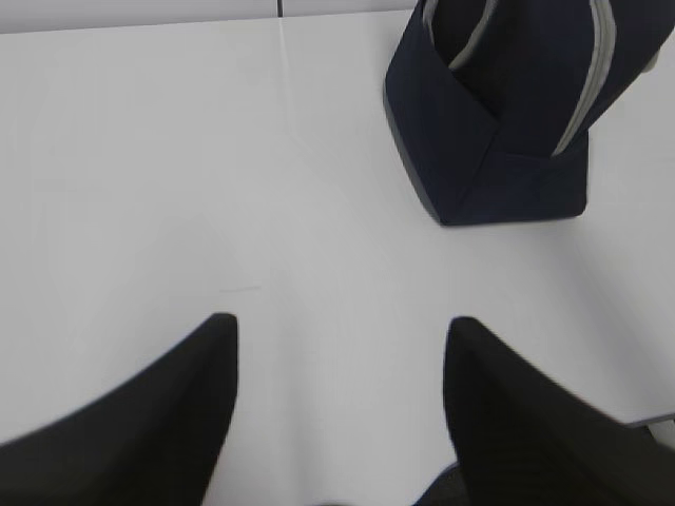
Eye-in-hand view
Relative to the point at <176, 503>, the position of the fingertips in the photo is higher.
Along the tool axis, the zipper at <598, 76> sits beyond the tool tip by 27 centimeters.
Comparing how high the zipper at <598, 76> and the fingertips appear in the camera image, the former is higher.
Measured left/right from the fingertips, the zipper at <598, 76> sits 17 centimeters right.
